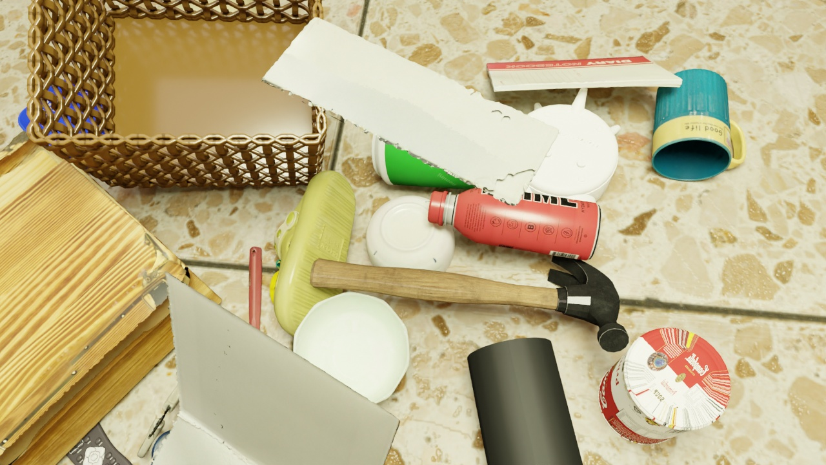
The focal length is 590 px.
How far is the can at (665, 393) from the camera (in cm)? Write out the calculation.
Edge pixels: (599, 385), (730, 385)
Physical span parallel to the image plane ≈ 12.2 cm
Span in the image = 730 − 599 = 131 px
Depth = focal length × physical span ÷ span in the image = 590 × 12.2 ÷ 131 = 54.9 cm
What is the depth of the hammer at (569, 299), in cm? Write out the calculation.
Edge pixels: (311, 267), (628, 335)
Physical span parallel to the image plane ≈ 33.0 cm
Span in the image = √((628 − 311)² + (335 − 267)²) = 324 px
Depth = focal length × physical span ÷ span in the image = 590 × 33.0 ÷ 324 = 60.1 cm
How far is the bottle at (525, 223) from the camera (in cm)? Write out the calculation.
Edge pixels: (429, 207), (599, 232)
Physical span parallel to the image plane ≈ 18.3 cm
Span in the image = √((599 − 429)² + (232 − 207)²) = 172 px
Depth = focal length × physical span ÷ span in the image = 590 × 18.3 ÷ 172 = 62.8 cm
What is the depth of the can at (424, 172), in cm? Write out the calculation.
Edge pixels: (373, 136), (474, 186)
Physical span parallel to the image plane ≈ 13.2 cm
Span in the image = √((474 − 373)² + (186 − 136)²) = 113 px
Depth = focal length × physical span ÷ span in the image = 590 × 13.2 ÷ 113 = 68.9 cm
